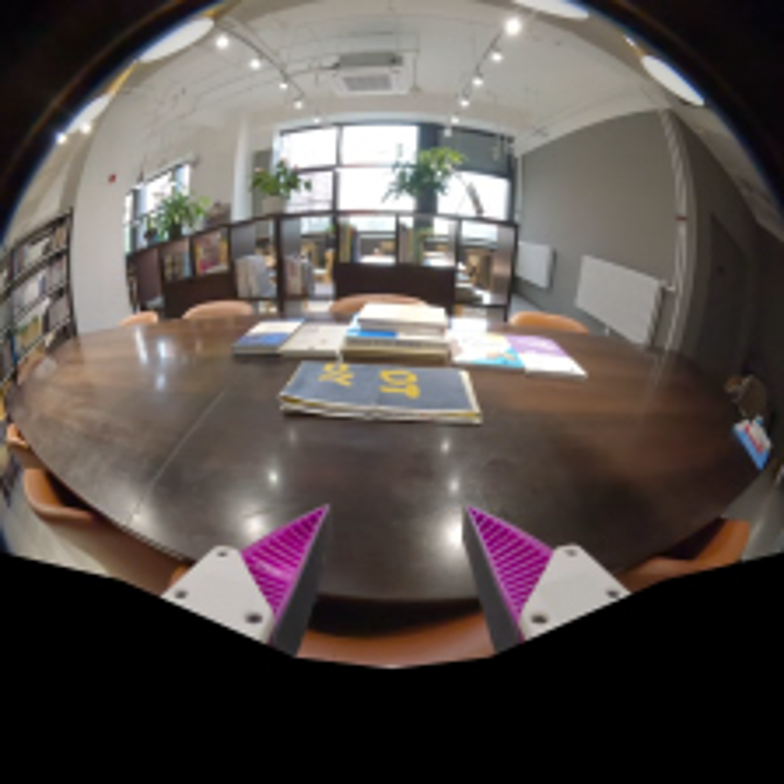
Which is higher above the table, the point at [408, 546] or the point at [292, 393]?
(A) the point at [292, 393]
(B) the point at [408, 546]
(A) the point at [292, 393]
